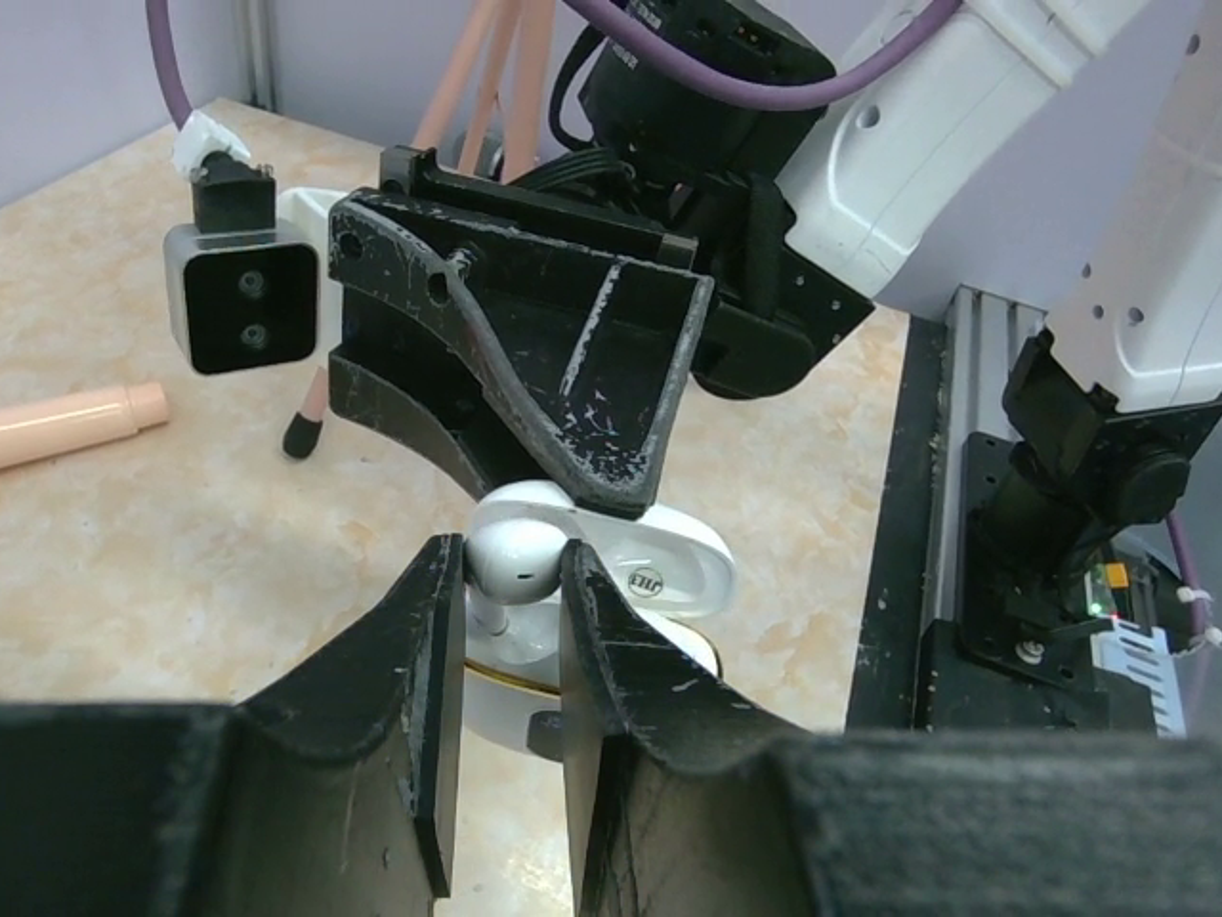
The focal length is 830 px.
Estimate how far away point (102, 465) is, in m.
0.483
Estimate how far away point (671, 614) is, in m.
0.160
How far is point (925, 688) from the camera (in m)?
0.440
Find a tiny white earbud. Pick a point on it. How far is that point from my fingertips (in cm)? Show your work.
Where the fingertips would meet: at (508, 566), depth: about 14.9 cm
Tiny white earbud: at (514, 549), depth: about 14.0 cm
Forward = object depth - fingertip depth = 14.0 - 14.9 = -0.9 cm
Right of the fingertips: about 0.1 cm
Down from the fingertips: about -0.4 cm
Distance = sqrt(forward^2 + right^2 + down^2) = sqrt((-0.9)^2 + 0.1^2 + (-0.4)^2) = 1.0 cm
